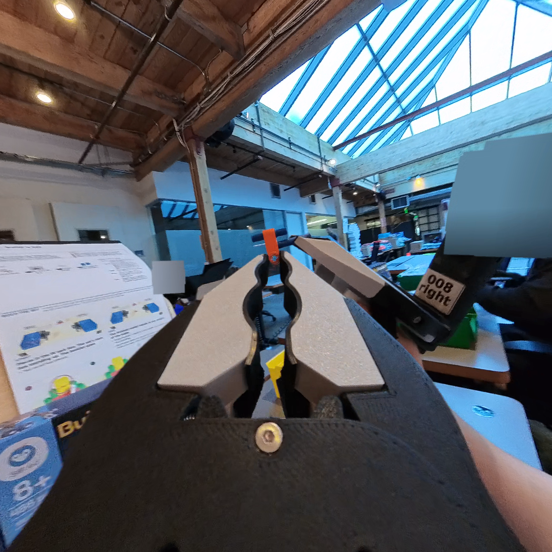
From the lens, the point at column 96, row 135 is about 3.0 m away.
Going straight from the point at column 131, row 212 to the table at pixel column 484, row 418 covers 5.2 m.
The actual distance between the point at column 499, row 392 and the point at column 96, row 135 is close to 4.4 m.
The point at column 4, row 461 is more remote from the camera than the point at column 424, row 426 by 0.2 m.
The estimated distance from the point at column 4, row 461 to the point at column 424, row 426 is 0.4 m.
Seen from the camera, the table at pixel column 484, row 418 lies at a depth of 0.5 m.
